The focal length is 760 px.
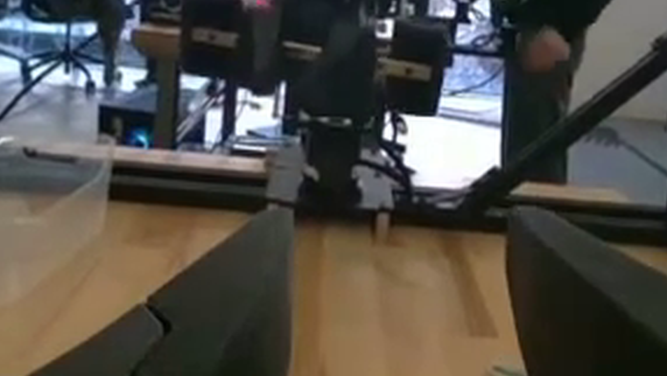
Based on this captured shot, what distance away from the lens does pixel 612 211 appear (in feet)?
2.606

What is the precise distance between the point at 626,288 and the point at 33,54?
3.923 m

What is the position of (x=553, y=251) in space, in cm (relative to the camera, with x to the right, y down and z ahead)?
(2.6, 0.7, 8.9)

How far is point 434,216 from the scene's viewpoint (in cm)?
76.1

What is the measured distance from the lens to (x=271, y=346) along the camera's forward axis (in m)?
0.089

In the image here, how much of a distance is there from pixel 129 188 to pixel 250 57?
0.288 meters

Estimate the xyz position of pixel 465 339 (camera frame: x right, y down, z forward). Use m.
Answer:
(0.095, 0.108, 0.556)

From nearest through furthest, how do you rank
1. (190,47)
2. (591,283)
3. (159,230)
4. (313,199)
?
(591,283), (190,47), (159,230), (313,199)

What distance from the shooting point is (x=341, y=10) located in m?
0.535

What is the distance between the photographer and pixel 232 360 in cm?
7.0

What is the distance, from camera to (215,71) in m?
0.540

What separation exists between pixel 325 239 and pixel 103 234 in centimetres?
19.9

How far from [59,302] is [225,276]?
1.676ft

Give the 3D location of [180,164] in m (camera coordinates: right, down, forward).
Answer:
(-0.165, -0.026, 0.822)

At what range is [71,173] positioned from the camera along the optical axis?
2.141ft

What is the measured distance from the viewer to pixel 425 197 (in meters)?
0.775

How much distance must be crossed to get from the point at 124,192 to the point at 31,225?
220mm

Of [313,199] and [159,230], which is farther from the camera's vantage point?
[313,199]

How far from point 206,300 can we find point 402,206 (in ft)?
2.267

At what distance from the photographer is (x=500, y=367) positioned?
20.42 inches

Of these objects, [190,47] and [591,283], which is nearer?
[591,283]

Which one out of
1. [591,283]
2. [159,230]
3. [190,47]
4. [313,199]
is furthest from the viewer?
[313,199]
